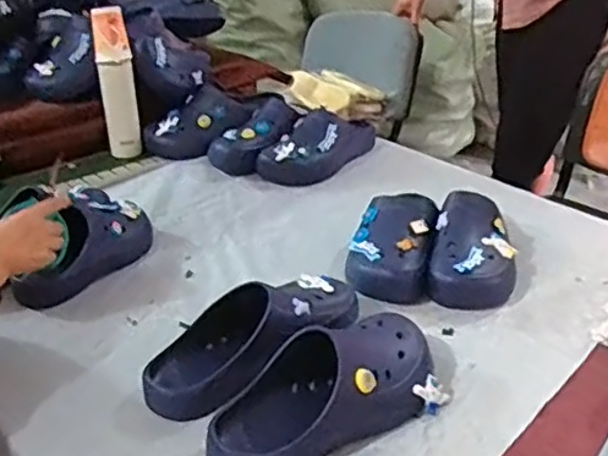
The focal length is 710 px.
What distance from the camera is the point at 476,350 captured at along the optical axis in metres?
0.90

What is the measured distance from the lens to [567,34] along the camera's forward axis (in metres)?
2.11

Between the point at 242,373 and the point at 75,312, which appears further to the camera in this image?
the point at 75,312

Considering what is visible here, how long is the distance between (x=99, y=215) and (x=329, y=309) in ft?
1.35

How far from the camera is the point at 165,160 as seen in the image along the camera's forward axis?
1469 millimetres

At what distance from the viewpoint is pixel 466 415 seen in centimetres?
78.5

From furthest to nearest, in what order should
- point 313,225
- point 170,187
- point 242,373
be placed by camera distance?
point 170,187 > point 313,225 > point 242,373

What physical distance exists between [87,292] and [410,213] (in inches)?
19.08

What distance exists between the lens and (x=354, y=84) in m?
2.20

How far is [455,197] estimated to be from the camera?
3.613 ft

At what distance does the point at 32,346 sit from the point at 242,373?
0.29 m

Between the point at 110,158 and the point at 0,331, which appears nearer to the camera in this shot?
the point at 0,331

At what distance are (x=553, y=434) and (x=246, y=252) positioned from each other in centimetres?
54.9

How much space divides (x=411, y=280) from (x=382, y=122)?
1.34 meters

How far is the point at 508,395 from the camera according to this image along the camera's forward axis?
0.82 m

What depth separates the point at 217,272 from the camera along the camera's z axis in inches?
42.53

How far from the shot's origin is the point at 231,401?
0.75 m

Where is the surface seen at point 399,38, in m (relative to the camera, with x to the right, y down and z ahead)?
(0.315, -0.629, 2.493)

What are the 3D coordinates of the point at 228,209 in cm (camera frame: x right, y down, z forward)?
(-13.8, -3.2, 128.6)

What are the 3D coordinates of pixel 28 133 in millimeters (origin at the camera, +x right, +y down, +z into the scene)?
(-540, -183, 1394)

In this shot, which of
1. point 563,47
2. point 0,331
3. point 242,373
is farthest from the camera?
point 563,47

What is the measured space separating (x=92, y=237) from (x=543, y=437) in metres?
0.67

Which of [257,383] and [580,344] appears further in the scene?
[580,344]
